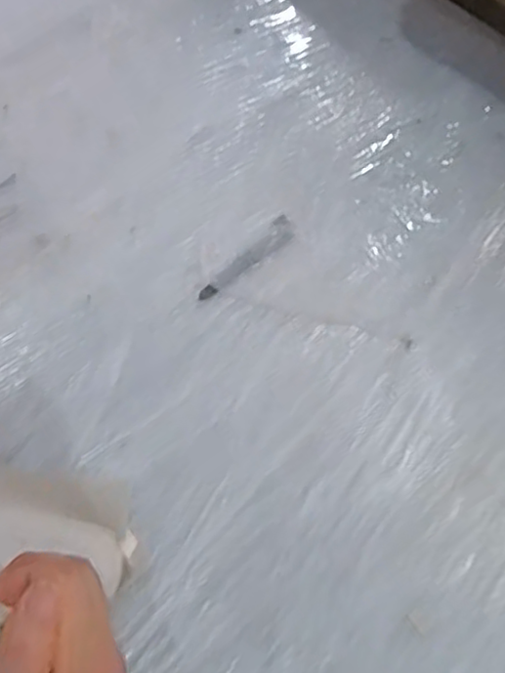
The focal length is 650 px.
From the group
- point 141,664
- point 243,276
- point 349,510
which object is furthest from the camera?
point 243,276

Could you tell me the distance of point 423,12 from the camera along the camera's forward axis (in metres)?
0.983

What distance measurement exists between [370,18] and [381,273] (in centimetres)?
44.8

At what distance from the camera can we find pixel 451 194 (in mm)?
857

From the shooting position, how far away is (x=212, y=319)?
784mm

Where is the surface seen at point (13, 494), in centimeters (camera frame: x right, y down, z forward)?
(-25.1, 16.1, 69.2)

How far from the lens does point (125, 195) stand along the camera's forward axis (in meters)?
0.837

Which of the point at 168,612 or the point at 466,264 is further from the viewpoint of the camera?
the point at 466,264

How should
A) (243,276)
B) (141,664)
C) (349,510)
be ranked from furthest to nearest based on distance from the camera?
(243,276) → (349,510) → (141,664)

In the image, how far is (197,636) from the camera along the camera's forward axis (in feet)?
2.208

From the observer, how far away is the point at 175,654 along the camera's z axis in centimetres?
66.7

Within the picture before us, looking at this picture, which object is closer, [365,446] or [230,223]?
[365,446]

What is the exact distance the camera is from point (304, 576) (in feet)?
2.306

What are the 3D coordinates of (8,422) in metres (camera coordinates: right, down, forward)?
(-0.274, 0.094, 0.726)

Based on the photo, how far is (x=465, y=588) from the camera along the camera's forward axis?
2.322 ft

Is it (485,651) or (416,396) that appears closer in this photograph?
(485,651)

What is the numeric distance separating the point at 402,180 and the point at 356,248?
12.4 cm

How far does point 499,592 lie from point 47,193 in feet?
2.187

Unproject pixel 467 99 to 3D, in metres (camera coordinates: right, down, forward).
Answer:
(0.303, -0.338, 0.915)

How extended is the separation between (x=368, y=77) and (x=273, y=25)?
180 millimetres

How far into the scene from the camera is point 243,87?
0.918m

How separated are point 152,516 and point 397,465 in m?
0.261

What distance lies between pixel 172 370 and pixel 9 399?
0.622 ft
